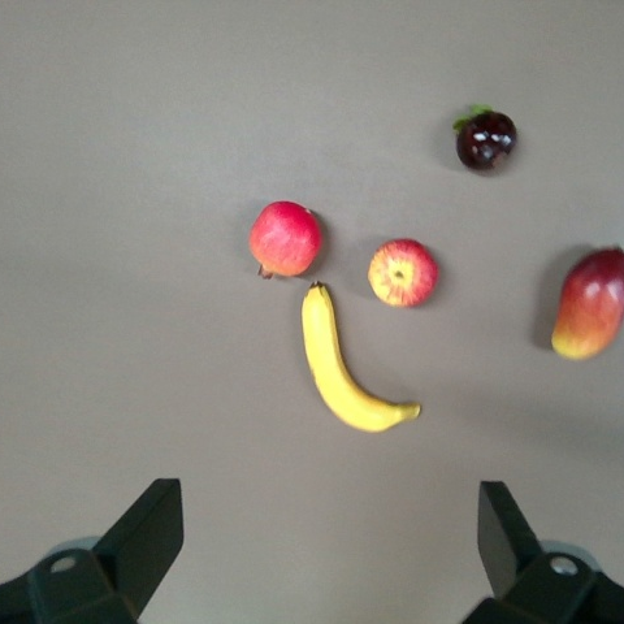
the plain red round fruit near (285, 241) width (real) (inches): 2.8
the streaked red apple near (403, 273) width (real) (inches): 2.8
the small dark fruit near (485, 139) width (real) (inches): 2.4
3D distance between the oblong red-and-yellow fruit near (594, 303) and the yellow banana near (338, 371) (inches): 11.0
